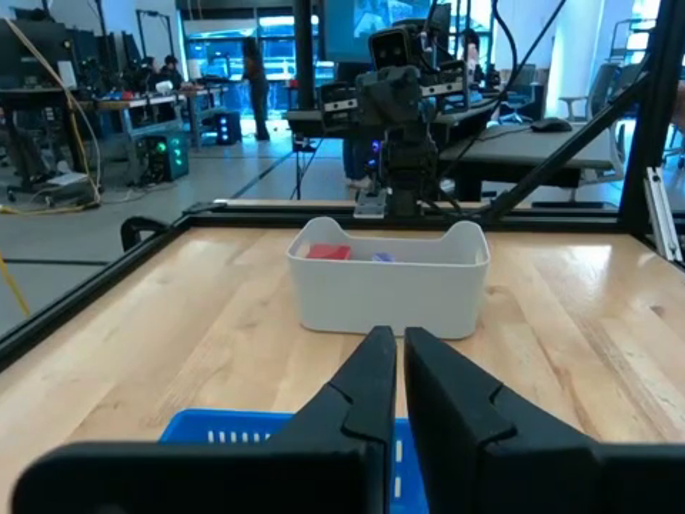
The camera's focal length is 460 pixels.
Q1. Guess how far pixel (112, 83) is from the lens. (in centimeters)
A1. 383.7 cm.

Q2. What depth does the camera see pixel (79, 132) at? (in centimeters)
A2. 369.6 cm.

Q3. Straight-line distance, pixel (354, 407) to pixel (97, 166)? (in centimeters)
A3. 420.5 cm.

